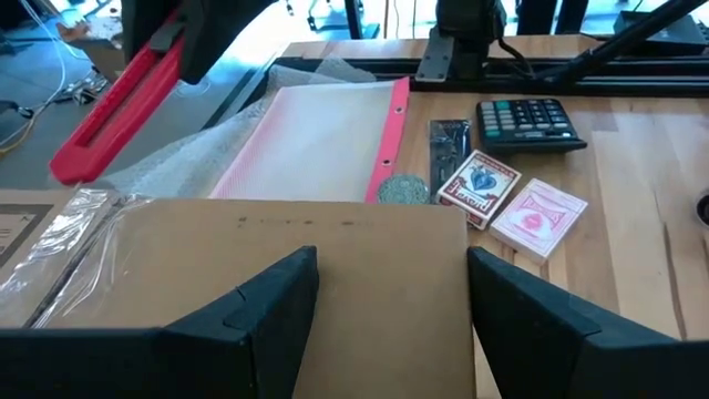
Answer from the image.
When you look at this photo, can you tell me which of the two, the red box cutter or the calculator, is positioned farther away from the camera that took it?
the calculator
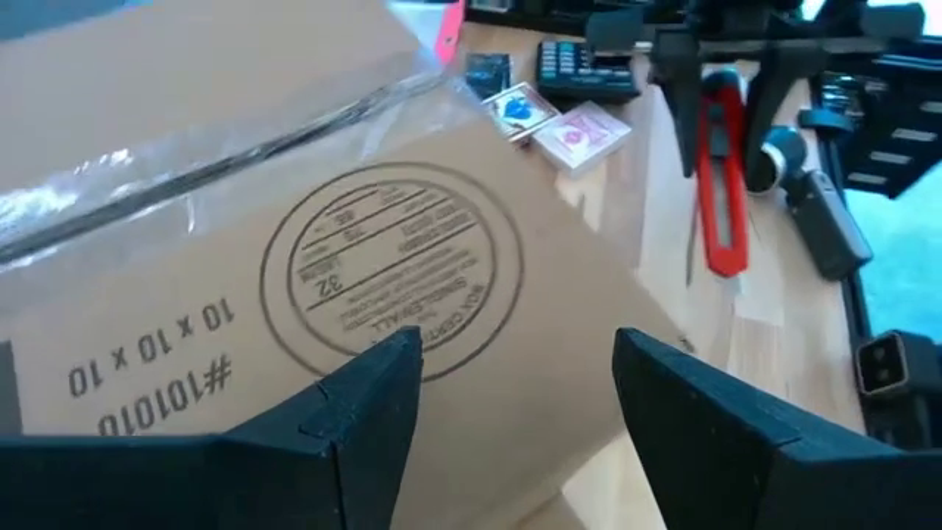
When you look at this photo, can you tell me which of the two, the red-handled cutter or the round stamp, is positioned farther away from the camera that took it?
the red-handled cutter
